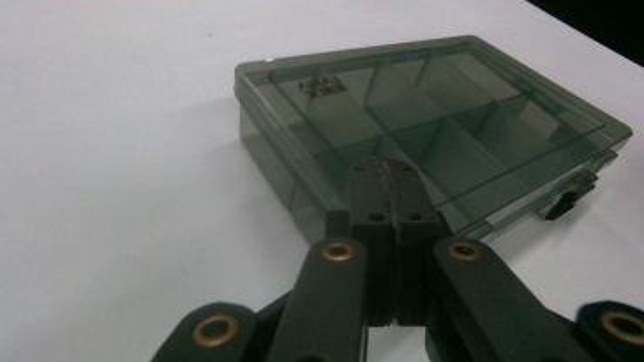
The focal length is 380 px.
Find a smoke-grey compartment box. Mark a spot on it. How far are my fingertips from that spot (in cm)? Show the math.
Where the fingertips would meet: pixel (373, 191), depth ≈ 11.4 cm
Smoke-grey compartment box: pixel (434, 105), depth ≈ 22.3 cm
Forward = object depth − fingertip depth = 22.3 − 11.4 = 10.9 cm
Right of the fingertips ≈ 4.5 cm
Down from the fingertips ≈ -4.3 cm
Straight-line distance = √(forward² + right² + down²) = √(10.9² + 4.5² + (-4.3)²) = 12.6 cm
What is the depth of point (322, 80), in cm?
22.0
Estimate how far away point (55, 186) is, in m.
0.176
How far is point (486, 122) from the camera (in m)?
0.236
